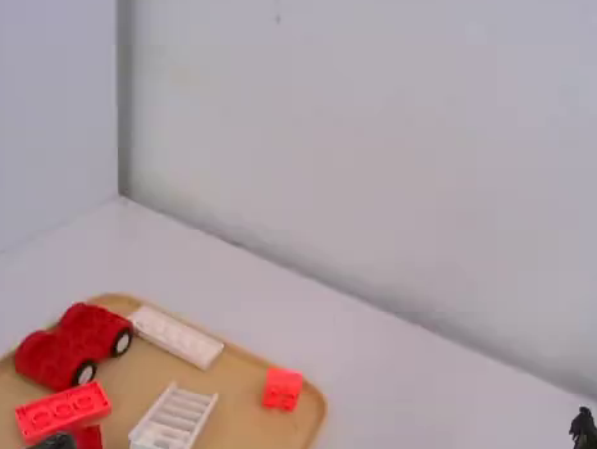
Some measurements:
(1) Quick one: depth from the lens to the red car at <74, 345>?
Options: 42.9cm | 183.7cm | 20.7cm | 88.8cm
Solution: 42.9cm
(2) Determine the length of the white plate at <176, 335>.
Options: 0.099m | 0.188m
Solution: 0.099m
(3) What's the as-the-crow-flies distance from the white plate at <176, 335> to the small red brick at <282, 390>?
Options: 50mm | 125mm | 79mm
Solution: 125mm
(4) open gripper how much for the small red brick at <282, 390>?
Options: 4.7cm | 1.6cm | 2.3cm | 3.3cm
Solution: 3.3cm
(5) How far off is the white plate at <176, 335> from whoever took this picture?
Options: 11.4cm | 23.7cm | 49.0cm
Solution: 49.0cm
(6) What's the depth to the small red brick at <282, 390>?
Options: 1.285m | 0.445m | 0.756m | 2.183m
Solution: 0.445m
